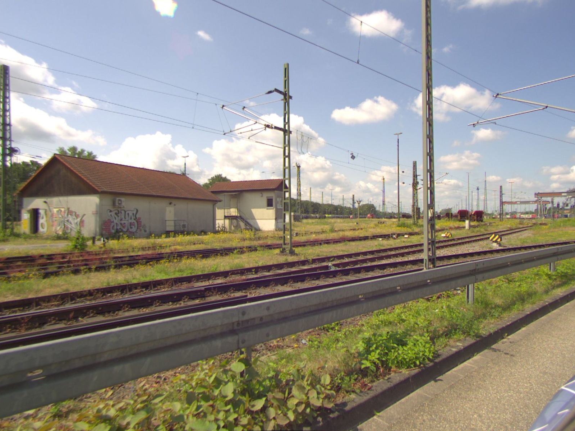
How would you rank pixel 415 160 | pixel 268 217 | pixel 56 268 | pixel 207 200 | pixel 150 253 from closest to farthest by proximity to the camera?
1. pixel 56 268
2. pixel 150 253
3. pixel 207 200
4. pixel 268 217
5. pixel 415 160

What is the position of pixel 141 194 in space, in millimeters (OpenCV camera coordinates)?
(-12211, -1669, 29817)

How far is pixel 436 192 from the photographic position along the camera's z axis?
8600mm

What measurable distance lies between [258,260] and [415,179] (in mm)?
39974

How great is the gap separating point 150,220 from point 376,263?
2383 centimetres

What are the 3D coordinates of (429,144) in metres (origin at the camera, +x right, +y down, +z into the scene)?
(3.45, -1.65, 8.62)

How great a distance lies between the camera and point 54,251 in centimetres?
1834

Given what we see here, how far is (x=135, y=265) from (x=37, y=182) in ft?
76.1

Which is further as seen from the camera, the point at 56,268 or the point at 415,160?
the point at 415,160

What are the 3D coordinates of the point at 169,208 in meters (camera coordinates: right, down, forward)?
(-11.10, -0.60, 33.58)

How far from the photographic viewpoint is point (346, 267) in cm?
1100

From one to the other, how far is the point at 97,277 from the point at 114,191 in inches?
746

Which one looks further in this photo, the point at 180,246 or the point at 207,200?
the point at 207,200

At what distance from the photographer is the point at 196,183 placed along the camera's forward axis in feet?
136

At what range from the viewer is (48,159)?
2833cm

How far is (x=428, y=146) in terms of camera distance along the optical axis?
27.7ft

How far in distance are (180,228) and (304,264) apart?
80.2 feet

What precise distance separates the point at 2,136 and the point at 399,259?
1120 inches

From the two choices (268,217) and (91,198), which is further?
(268,217)

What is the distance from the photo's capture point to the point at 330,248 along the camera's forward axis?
1931cm

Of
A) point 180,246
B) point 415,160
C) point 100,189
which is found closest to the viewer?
point 180,246

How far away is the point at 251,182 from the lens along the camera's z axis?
1760 inches

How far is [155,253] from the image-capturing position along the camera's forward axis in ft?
53.5
